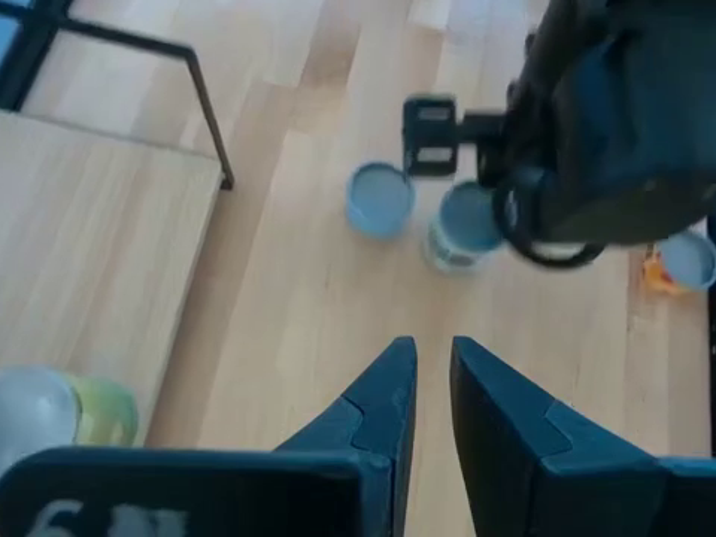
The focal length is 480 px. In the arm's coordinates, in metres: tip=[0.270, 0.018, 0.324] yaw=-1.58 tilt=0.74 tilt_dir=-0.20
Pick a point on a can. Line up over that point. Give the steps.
Can: at (35, 409)
Where the gripper would land: (331, 437)
Gap right in the image ≈ -0.171 m
Gap up in the image ≈ 0.004 m
Image right, in the arm's axes = (cos(yaw), sin(yaw)) = (cos(-1.58), sin(-1.58)) = (-0.009, -1.000)
Image up, in the arm's axes = (-sin(yaw), cos(yaw)) = (1.000, -0.009)
Move = gap right × image right + gap up × image up = -0.171 × (-0.009, -1.000) + 0.004 × (1.000, -0.009) = (0.006, 0.171) m
Target = tip + move = (0.270, 0.018) + (0.006, 0.171) = (0.276, 0.189) m
Length of the move = √(0.006² + 0.171²) = 0.171 m
Lined up before moving (within 0.02 m)? 0.171 ≥ 0.02, so no
